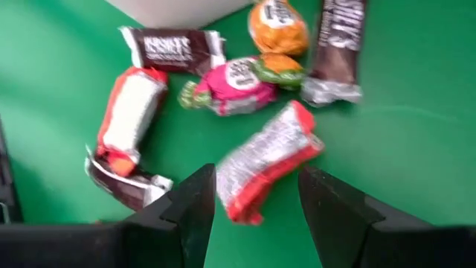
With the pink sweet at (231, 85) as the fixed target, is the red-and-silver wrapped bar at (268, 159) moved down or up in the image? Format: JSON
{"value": "up"}
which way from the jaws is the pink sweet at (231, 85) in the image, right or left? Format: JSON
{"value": "left"}
